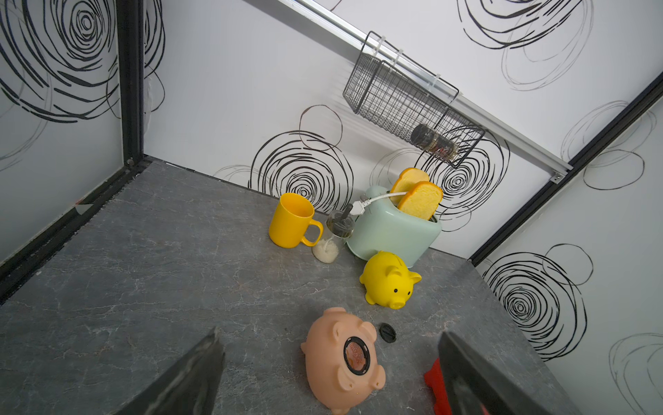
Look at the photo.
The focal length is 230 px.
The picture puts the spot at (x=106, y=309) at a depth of 0.314 m.
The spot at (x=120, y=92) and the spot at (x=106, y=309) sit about 0.424 m from each other.
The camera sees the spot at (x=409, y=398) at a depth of 0.408 m.
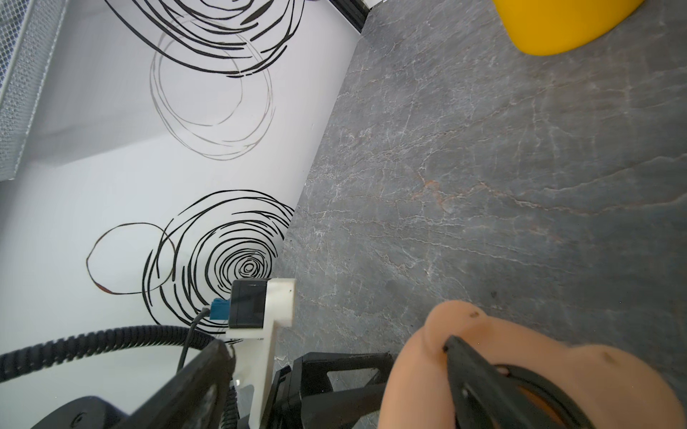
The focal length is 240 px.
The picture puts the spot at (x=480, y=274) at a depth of 0.183 m.
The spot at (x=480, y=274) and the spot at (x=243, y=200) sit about 0.418 m from each other.
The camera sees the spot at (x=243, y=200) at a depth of 0.475 m.
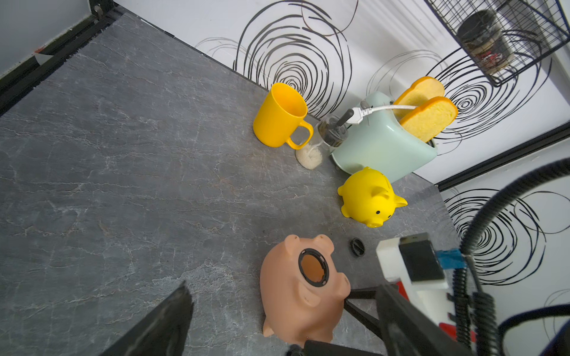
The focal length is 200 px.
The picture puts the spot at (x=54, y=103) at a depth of 0.268 m.
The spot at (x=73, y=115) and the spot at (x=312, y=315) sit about 0.393 m from each other.
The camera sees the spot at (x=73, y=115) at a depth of 0.273 m.
